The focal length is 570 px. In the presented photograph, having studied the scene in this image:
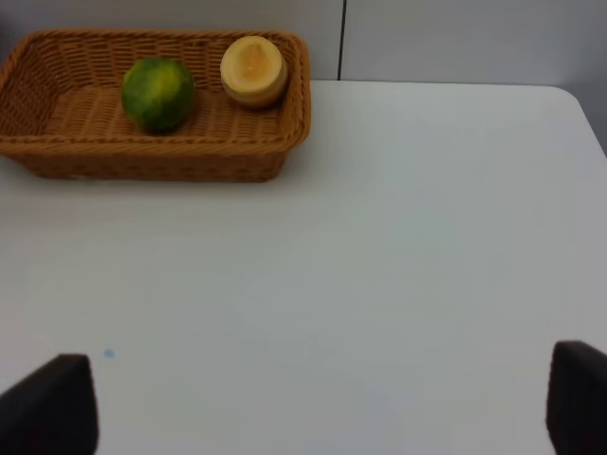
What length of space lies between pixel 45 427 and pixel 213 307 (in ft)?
1.13

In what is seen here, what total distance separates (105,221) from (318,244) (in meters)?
0.19

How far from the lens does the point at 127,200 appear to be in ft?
1.70

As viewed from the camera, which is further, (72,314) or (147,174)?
(147,174)

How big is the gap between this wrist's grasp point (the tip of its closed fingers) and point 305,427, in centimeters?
27.6

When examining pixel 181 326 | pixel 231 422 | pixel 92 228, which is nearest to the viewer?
pixel 231 422

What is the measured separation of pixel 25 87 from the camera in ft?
1.86

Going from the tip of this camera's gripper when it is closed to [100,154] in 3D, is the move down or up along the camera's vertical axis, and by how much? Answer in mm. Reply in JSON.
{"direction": "up", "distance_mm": 93}

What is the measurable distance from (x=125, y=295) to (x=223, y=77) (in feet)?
0.80

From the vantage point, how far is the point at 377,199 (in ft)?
1.72

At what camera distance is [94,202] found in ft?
1.70

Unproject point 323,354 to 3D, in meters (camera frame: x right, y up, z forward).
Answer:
(0.016, -0.089, 0.414)

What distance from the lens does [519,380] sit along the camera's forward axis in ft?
1.32

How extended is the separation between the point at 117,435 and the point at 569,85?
0.58 metres

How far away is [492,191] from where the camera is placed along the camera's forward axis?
1.747ft

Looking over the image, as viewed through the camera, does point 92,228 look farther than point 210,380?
Yes

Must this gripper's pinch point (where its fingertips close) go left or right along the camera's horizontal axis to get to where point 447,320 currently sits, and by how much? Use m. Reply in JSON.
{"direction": "right", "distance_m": 0.106}

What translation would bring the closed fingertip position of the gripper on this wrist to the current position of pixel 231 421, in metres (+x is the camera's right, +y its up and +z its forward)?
(-0.051, -0.095, 0.260)

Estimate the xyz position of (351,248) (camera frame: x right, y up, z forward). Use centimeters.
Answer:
(4.2, -1.5, 48.2)

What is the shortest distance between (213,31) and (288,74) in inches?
3.56

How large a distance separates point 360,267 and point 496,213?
140 mm

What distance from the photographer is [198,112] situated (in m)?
0.60

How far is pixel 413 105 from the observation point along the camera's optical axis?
0.62 metres

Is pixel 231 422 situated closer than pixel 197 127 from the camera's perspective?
Yes

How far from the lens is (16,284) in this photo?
17.86 inches

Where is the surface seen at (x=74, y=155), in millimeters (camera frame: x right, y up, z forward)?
(-192, 64, 488)

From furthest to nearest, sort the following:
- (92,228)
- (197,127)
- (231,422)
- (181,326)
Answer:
(197,127)
(92,228)
(181,326)
(231,422)
